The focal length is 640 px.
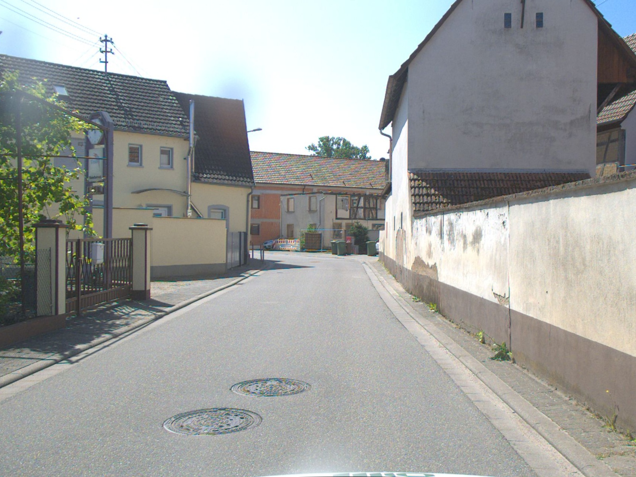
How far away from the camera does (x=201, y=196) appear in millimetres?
31566

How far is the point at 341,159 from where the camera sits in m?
78.9

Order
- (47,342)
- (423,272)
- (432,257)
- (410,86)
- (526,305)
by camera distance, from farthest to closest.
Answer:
(410,86), (423,272), (432,257), (47,342), (526,305)

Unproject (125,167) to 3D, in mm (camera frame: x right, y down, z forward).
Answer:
(-8646, -3042, 29323)

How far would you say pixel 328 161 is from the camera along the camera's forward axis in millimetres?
77785

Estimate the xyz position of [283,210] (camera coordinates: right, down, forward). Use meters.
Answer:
(-3.59, -2.81, 66.47)

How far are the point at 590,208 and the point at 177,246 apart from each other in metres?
20.1

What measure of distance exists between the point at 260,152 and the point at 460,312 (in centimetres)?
6509

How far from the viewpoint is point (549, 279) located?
6.48 meters

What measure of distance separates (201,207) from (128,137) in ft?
15.2

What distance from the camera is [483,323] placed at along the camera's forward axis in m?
9.22

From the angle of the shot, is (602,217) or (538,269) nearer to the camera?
(602,217)

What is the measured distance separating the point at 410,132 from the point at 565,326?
11.7 metres

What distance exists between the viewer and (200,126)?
34.1m

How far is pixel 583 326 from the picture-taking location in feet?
18.4

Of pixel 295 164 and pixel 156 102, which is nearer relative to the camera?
pixel 156 102

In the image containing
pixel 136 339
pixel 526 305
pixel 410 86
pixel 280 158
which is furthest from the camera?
pixel 280 158

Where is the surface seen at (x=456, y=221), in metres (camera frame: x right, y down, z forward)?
(2.40, -0.29, 11.03)

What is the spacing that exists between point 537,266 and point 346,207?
58474 millimetres

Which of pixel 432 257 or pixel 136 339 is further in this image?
pixel 432 257

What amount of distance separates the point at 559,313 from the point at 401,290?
11.4 metres

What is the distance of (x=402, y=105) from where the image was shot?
63.9 ft

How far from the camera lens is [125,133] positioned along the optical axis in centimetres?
2933
